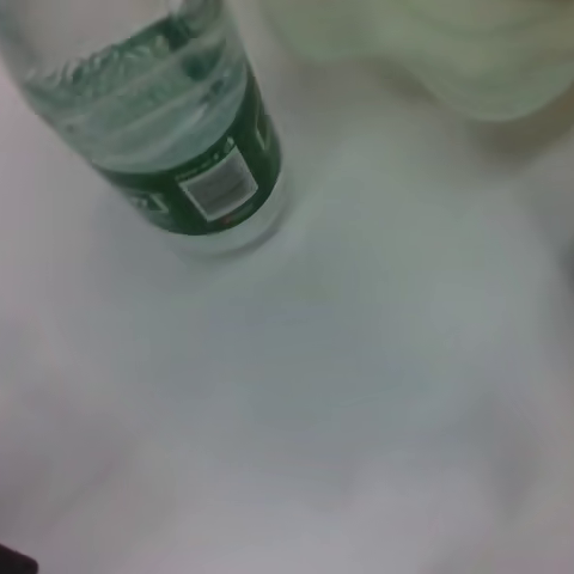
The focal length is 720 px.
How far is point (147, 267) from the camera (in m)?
0.288
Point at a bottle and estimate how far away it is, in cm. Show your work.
Pixel: (145, 84)
Endpoints: (66, 141), (251, 70)
Span in the image = √((251 - 66)² + (141 - 70)²) = 198 px
Real span ≈ 5.6 cm
Distance = focal length · real span / span in the image = 720 · 5.6 / 198 = 20.4 cm
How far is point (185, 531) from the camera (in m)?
0.257
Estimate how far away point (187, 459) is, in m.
0.264
